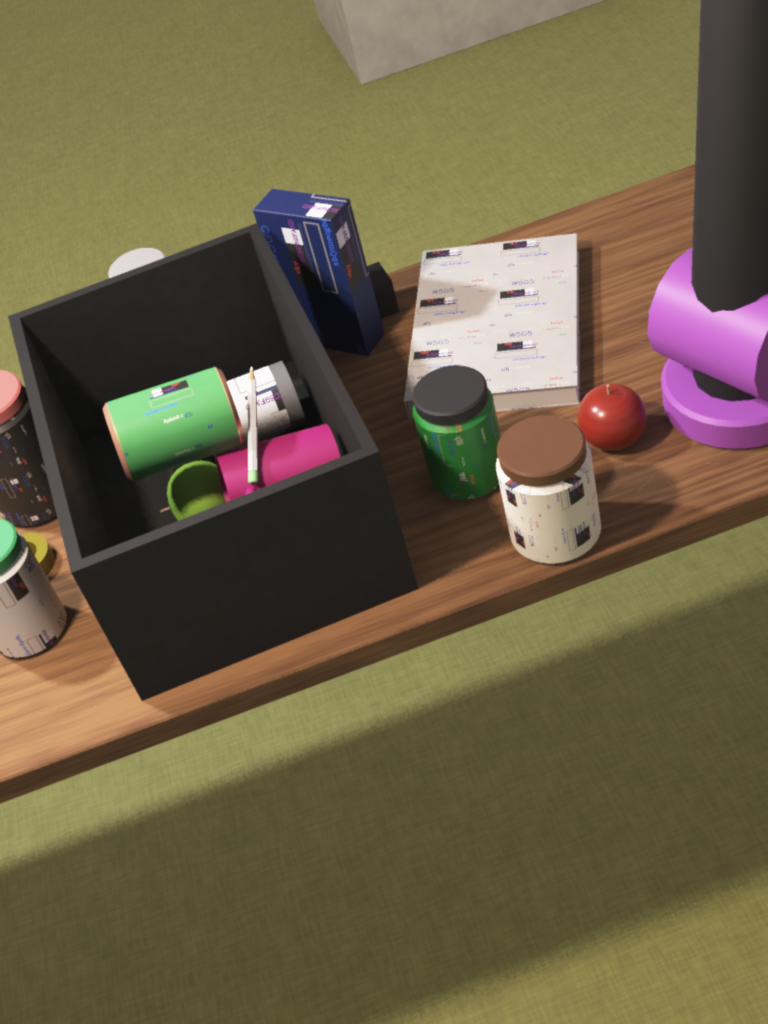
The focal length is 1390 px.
<question>what is distance between the jar @ (457, 431) and the box @ (323, 266)
Roughly is fine.</question>
<answer>0.3 m</answer>
<question>Which sits closer to the camera, the jar @ (457, 431) or pixel (367, 308), in this frame?</question>
<answer>the jar @ (457, 431)</answer>
<question>whats closer to the camera pixel (73, 798) or the box @ (323, 266)</question>
<answer>the box @ (323, 266)</answer>
<question>At what distance from the camera does the pencil @ (252, 429) appear? Roughly is fine.</question>
<answer>1.2 m</answer>
<question>How far back from the lens is pixel (487, 287)? Roughly is fine.</question>
<answer>1.5 m</answer>
